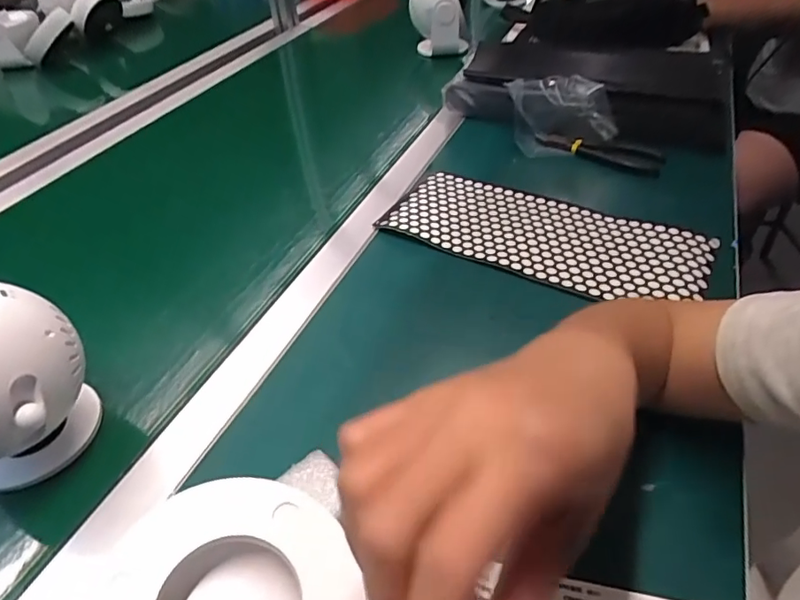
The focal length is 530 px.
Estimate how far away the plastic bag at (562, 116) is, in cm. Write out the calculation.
Edge pixels: (514, 128), (617, 128)
Physical size ~ 13.2 cm
Size in the image = 617 - 514 = 103 px
Depth = focal length * physical size / size in the image = 530 * 13.2 / 103 = 67.9 cm
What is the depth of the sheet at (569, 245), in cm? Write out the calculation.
Edge pixels: (385, 214), (708, 289)
Physical size ~ 34.0 cm
Size in the image = sqrt((708 - 385)**2 + (289 - 214)**2) = 332 px
Depth = focal length * physical size / size in the image = 530 * 34.0 / 332 = 54.3 cm
